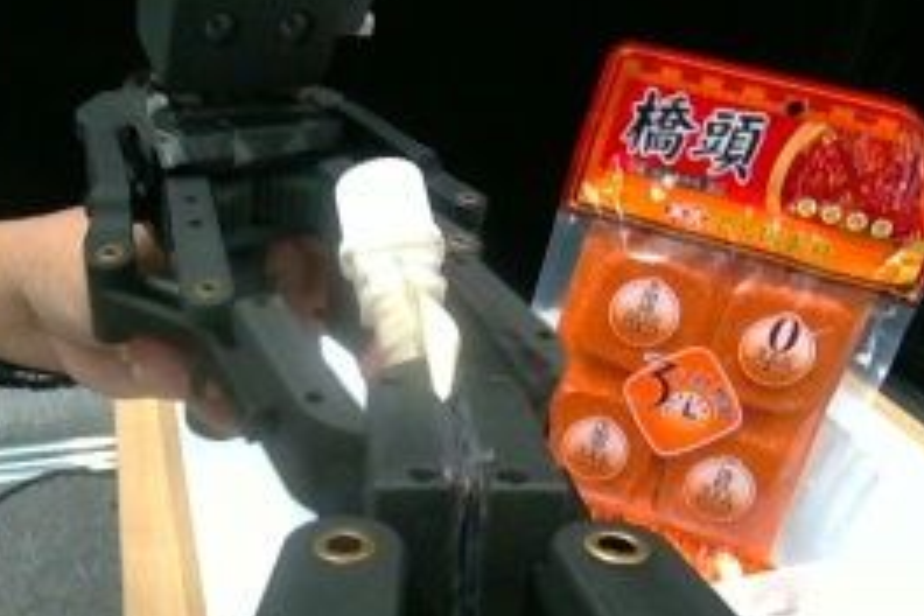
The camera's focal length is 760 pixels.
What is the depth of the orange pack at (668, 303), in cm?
38.3
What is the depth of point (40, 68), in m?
0.99
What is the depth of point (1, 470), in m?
1.42
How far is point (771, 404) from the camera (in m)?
0.40
